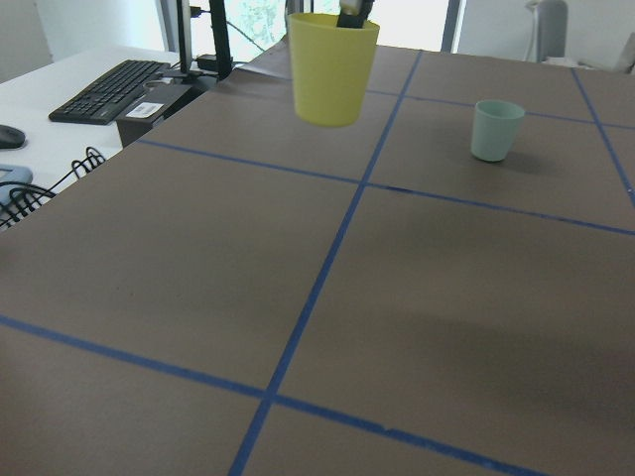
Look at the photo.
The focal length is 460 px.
[request] Depth estimate for pixel (83, 239), please. (Unit: cm) Format: JSON
[reply] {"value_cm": 56.9}
[request] Compare the depth of pixel (328, 194) and pixel (366, 395); which is closer to the camera? Format: JSON
[reply] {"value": "pixel (366, 395)"}
[request] I need to know which is nearer the camera, pixel (183, 426) or pixel (544, 365). Format: JSON
[reply] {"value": "pixel (183, 426)"}
[request] So how far away from us is pixel (496, 417) in this picture? (Unit: cm) Format: JSON
[reply] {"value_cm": 39.7}
[request] What's the distance from my viewpoint to pixel (353, 266)? (Unit: cm) Format: JSON
[reply] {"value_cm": 54.9}
[request] What is the Euclidean distance between pixel (353, 266) and pixel (183, 426)? (Unit: cm) Format: JSON
[reply] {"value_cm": 26.0}
